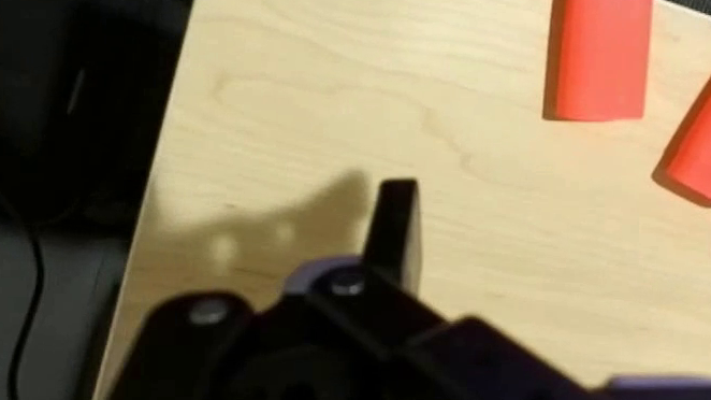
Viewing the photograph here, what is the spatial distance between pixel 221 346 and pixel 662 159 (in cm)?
32.6

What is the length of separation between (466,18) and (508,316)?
15.4 centimetres

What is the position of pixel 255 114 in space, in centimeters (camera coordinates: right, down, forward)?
(-4.5, -3.9, 36.8)

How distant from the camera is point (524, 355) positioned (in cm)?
9.2

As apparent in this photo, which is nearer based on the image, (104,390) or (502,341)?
(502,341)

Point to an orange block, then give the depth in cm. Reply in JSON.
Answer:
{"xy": [608, 10], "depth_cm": 34.4}

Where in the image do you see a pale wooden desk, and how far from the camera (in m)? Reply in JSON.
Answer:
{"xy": [441, 65], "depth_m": 0.363}

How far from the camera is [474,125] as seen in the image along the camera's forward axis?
1.222 ft

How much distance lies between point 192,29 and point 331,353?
270mm

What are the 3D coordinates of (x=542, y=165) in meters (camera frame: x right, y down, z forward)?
(0.092, -0.017, 0.379)

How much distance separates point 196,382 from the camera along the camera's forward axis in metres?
0.099

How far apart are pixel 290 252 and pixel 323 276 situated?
0.272m

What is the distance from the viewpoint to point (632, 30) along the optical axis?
0.348 metres

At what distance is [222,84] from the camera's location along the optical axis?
0.364m

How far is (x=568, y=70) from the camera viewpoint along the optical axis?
0.354 m

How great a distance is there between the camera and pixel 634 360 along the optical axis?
0.413 metres

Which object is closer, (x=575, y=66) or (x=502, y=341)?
(x=502, y=341)

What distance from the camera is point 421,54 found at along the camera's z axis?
36.1 centimetres

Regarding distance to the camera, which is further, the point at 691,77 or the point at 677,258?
the point at 677,258
